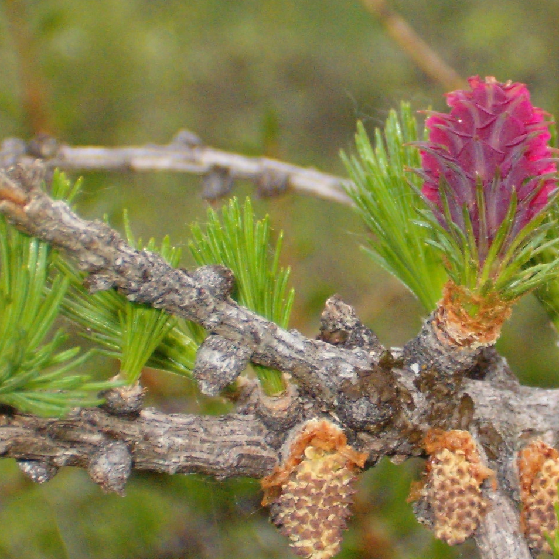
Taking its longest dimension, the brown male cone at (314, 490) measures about 0.4 inches.
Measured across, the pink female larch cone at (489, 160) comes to 0.4 inches.
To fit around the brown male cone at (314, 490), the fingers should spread 0.3 inches.
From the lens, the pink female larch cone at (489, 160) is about 2.8 inches away.
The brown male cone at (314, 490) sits 2.9 inches from the camera.
